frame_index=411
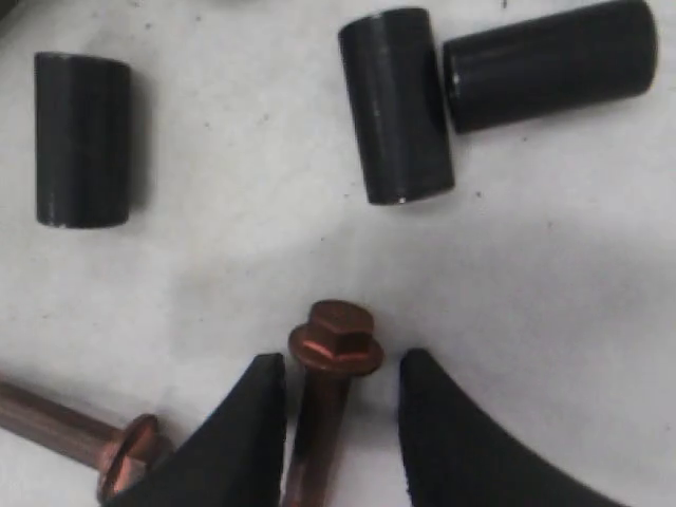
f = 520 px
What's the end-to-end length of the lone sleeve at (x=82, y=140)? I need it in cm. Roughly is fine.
It's 3 cm long.

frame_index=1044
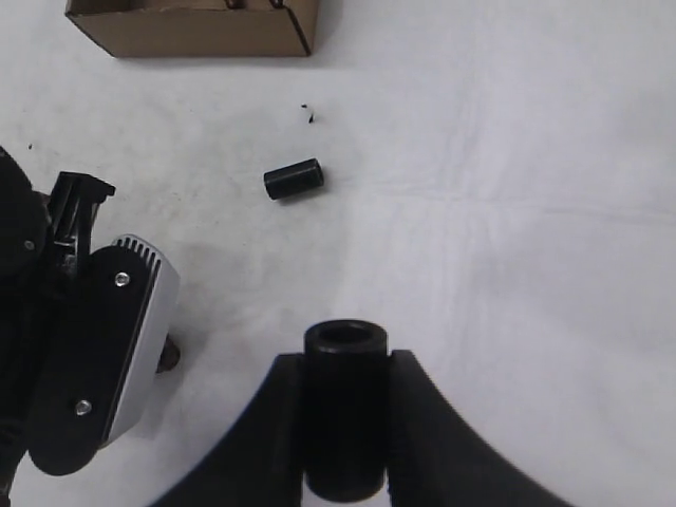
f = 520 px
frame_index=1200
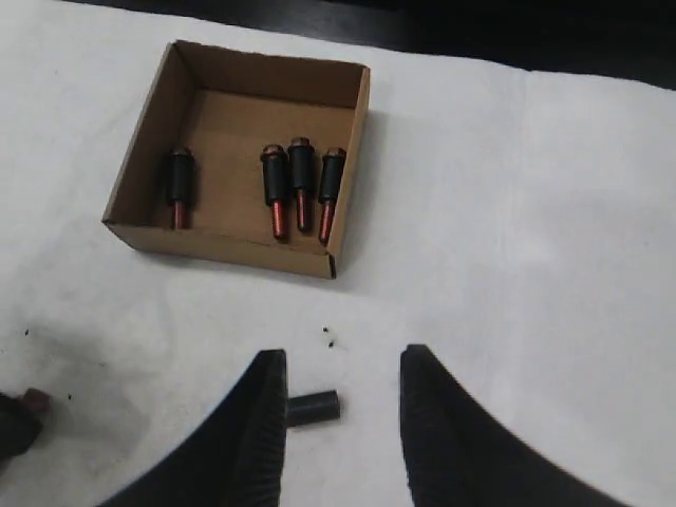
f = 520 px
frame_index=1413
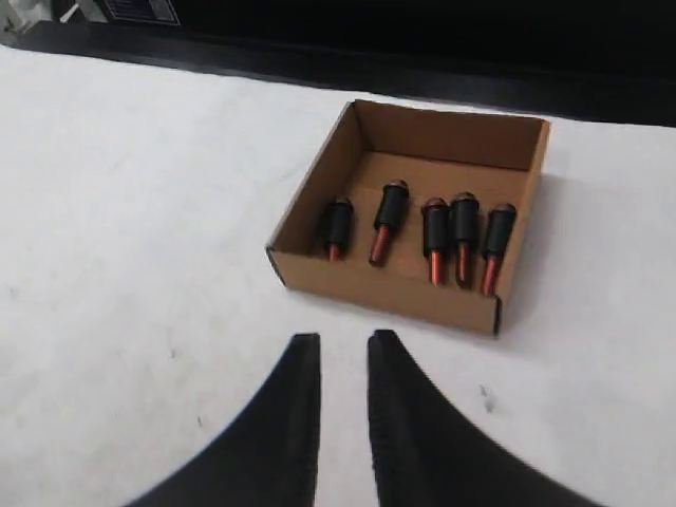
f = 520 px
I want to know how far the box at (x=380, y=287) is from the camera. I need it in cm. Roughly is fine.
About 32 cm from the camera.

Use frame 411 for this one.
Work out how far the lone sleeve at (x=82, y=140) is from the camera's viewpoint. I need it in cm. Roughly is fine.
The depth is 10 cm.

